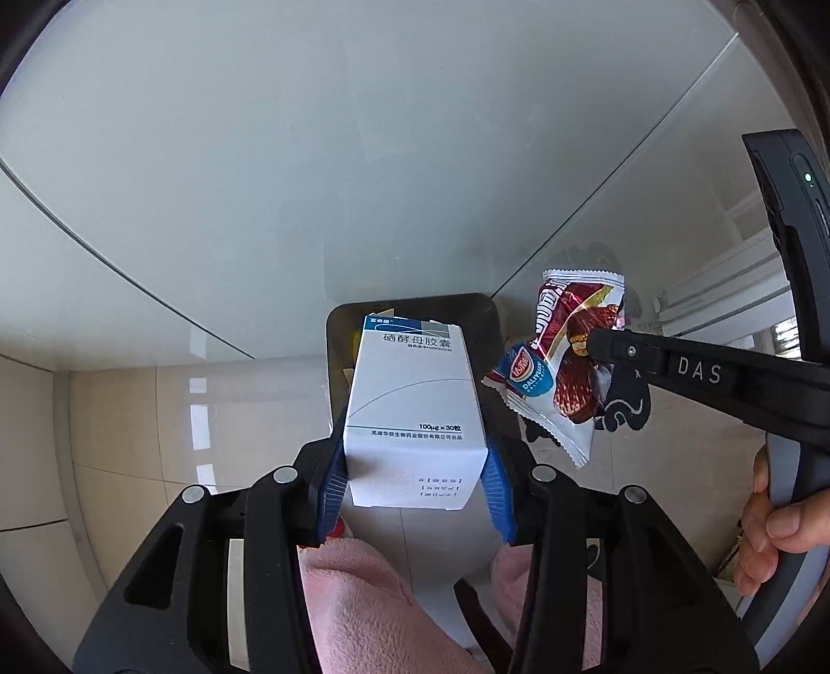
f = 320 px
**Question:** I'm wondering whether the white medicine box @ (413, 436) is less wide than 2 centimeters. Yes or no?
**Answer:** No

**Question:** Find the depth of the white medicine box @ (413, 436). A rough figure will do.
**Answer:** About 9 centimeters

